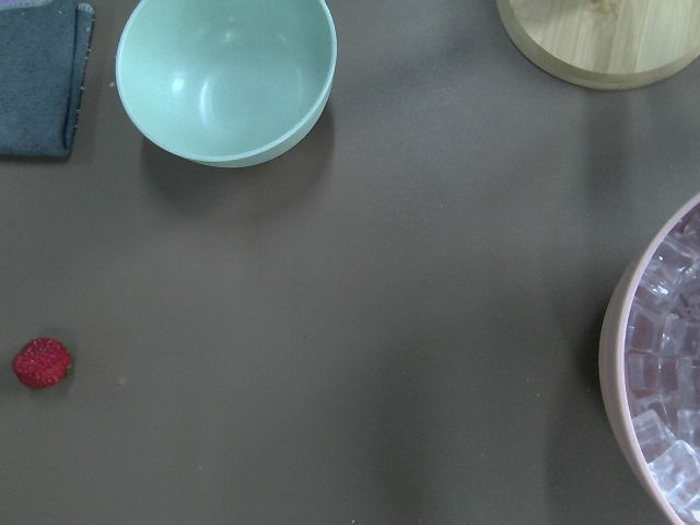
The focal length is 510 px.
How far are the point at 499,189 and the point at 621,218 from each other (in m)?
0.08

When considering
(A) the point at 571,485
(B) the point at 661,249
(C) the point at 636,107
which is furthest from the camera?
(C) the point at 636,107

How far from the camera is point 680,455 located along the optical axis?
23.8 centimetres

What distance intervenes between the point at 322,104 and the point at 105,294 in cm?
19.4

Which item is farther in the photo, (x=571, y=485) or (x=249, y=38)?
(x=249, y=38)

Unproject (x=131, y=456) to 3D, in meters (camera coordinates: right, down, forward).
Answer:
(-0.140, 0.125, 0.323)

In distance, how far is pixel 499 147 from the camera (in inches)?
13.17

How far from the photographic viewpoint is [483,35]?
1.143 feet

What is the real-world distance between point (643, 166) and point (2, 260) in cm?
43.7

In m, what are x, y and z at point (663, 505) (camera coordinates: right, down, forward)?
(0.127, 0.100, 0.204)

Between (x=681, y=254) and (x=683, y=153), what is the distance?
0.356 ft

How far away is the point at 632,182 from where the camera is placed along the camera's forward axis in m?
0.32

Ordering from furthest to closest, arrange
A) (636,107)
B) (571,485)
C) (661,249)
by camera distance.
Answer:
(636,107)
(571,485)
(661,249)

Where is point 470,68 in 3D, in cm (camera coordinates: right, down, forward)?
(8.2, -13.1, 34.5)

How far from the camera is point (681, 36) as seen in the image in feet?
1.06

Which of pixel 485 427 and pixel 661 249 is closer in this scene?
pixel 661 249

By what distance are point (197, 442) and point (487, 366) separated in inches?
7.42

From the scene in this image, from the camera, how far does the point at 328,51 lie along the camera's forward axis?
0.986 feet

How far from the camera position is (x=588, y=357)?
0.31 metres

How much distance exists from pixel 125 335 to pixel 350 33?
0.850 ft

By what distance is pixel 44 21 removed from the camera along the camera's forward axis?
14.45 inches

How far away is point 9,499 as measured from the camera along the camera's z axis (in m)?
0.33

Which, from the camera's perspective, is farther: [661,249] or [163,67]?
[163,67]
